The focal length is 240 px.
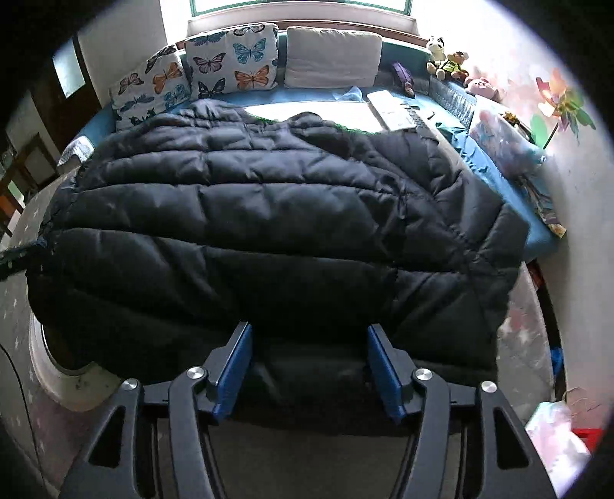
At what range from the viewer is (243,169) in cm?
13.9

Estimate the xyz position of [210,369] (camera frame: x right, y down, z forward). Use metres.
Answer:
(-0.034, 0.037, 0.072)

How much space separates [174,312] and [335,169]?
0.403 feet

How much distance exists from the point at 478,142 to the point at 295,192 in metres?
1.298

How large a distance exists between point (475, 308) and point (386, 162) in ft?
0.356

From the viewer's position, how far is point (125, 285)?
0.351 ft

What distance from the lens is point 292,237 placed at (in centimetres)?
11.4

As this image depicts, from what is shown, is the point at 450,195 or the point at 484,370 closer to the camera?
the point at 484,370

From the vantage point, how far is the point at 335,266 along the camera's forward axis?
0.353ft

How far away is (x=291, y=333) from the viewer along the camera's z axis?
10.5 centimetres

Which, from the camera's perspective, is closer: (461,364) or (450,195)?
(461,364)

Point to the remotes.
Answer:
(392, 109)

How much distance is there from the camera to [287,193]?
12.5 cm

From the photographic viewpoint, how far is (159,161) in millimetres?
154

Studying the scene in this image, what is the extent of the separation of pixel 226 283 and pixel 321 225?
54 mm

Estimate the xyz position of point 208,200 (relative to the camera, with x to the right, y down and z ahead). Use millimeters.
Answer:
(-59, -38, 129)

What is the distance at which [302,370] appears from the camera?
0.099 metres
